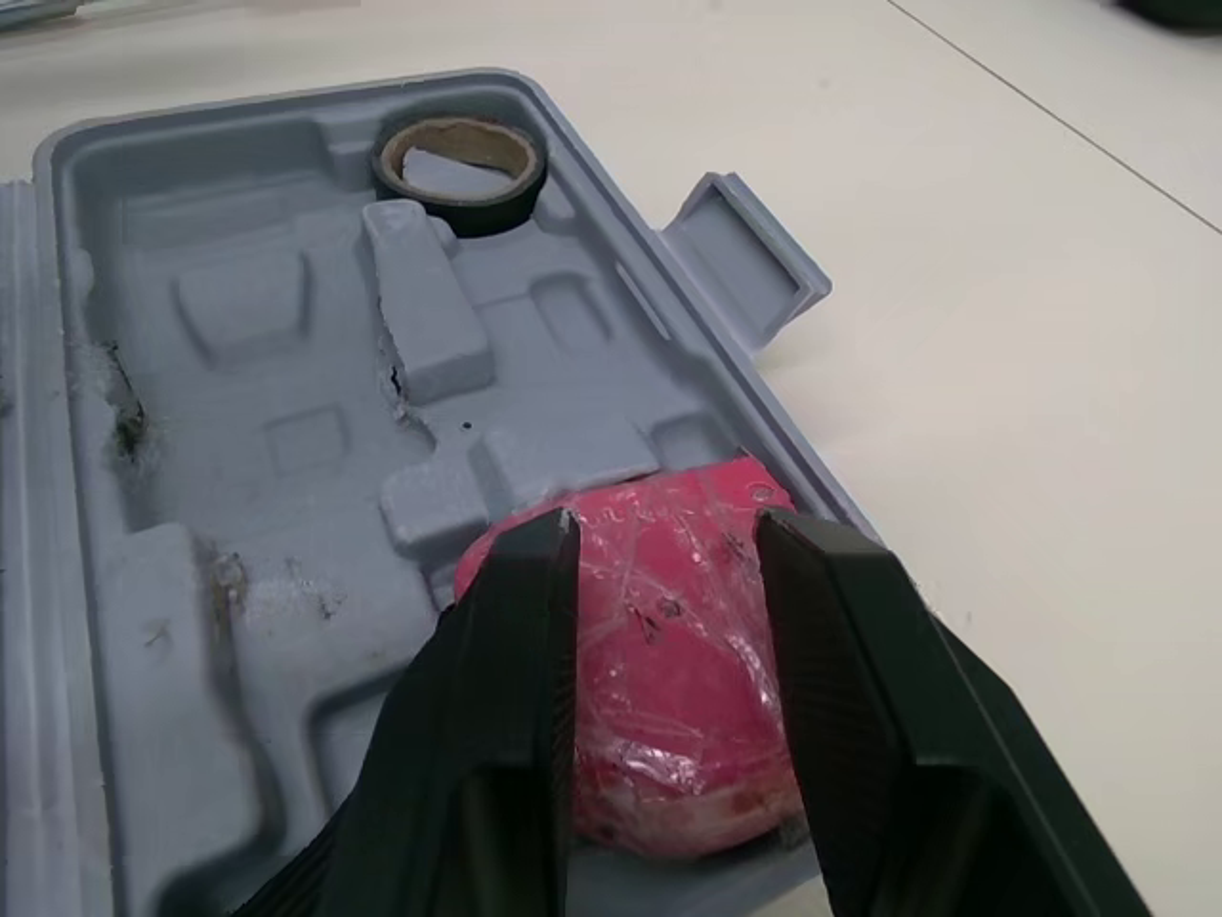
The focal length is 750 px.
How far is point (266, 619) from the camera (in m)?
0.120
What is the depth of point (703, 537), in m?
0.118
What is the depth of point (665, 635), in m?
0.106
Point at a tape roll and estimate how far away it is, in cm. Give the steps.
Position in the image: (472, 142)
Edges: (377, 176), (545, 176)
Span in pixels = 545 - 377 = 168 px
True span ≈ 4.0 cm
Distance = focal length * true span / span in pixels = 750 * 4.0 / 168 = 17.9 cm
